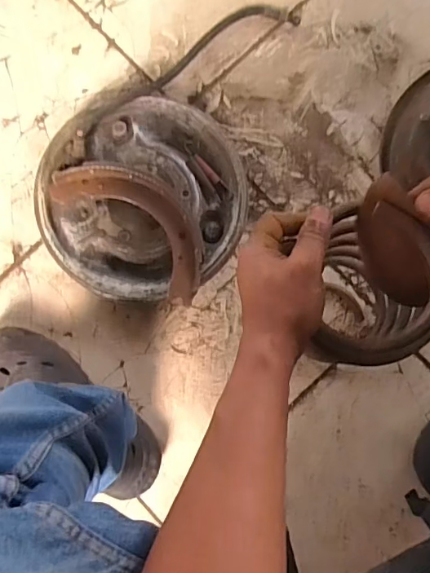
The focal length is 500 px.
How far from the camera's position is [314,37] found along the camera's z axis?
2.390ft

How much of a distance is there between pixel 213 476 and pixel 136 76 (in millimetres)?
614

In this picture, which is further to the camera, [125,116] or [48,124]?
[48,124]

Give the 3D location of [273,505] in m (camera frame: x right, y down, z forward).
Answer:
(0.037, 0.139, 0.306)

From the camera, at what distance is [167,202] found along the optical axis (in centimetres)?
64.0

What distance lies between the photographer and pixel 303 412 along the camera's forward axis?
2.126ft

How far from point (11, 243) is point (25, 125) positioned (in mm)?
172

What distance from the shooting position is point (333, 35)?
28.71 inches

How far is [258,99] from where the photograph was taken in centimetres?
72.2

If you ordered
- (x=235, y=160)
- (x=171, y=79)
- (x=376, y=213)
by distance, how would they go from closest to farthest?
(x=376, y=213) < (x=235, y=160) < (x=171, y=79)

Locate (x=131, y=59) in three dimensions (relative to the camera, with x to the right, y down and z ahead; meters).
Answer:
(-0.118, -0.323, 0.741)

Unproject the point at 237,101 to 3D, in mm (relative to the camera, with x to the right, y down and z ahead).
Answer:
(32, -261, 723)

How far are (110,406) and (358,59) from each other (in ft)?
1.903

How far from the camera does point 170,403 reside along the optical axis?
666mm

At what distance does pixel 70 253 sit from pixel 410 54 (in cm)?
54.9

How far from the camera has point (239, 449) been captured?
1.036 ft

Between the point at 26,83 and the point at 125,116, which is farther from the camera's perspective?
the point at 26,83

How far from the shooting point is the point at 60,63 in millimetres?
746

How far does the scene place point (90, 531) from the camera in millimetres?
289

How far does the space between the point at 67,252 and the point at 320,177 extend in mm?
357

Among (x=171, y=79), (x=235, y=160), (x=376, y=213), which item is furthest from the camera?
(x=171, y=79)

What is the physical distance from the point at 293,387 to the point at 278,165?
0.310 metres

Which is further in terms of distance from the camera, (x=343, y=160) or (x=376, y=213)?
(x=343, y=160)
